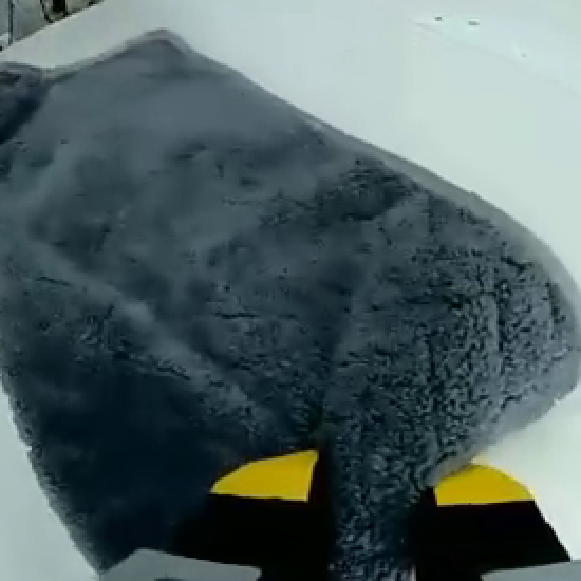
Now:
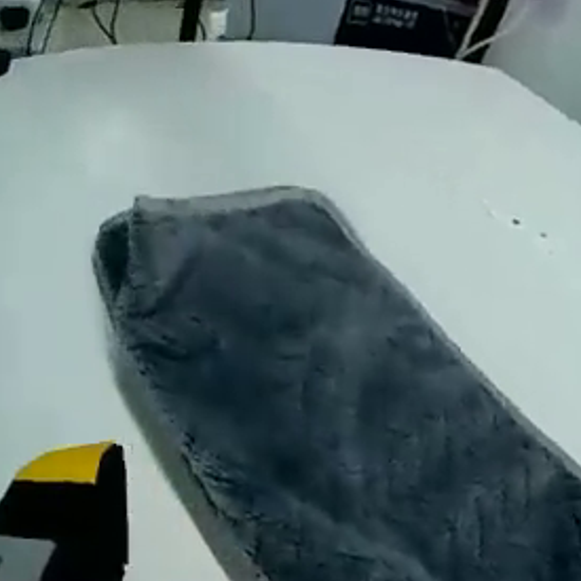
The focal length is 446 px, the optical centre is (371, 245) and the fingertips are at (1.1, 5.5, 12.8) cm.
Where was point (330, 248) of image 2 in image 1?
[169, 65]
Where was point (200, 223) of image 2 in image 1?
[51, 80]
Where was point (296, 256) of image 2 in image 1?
[134, 79]
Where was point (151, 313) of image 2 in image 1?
out of view
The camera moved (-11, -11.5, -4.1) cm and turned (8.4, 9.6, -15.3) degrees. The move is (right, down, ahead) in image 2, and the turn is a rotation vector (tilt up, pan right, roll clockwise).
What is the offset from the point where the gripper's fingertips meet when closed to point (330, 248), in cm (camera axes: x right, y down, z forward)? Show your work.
Match in image 1: (169, 65)
Lens distortion: too large to triangulate
Depth ≈ 27.6 cm
Right of the camera = (x − centre x) × depth / focal length = (330 − 371) × 27.6 / 446 = -2.5 cm
Down from the camera = (y − centre y) × depth / focal length = (248 − 245) × 27.6 / 446 = 0.2 cm
Offset = (right, down, depth) − fingertips = (-2.5, 0.2, 27.6) − (1.1, 5.5, 12.8) = (-3.6, -5.3, 14.8) cm
Would the fingertips close on that exact spot? no
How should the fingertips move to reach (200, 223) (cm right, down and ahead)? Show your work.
Match in image 1: (51, 80)
Lens distortion: too large to triangulate
Depth ≈ 25.7 cm
Right of the camera ≈ -10.4 cm
Down from the camera ≈ -1.3 cm
Offset = (right, down, depth) − fingertips = (-10.4, -1.3, 25.7) − (1.1, 5.5, 12.8) = (-11.5, -6.8, 12.9) cm
Would the fingertips close on that exact spot? no
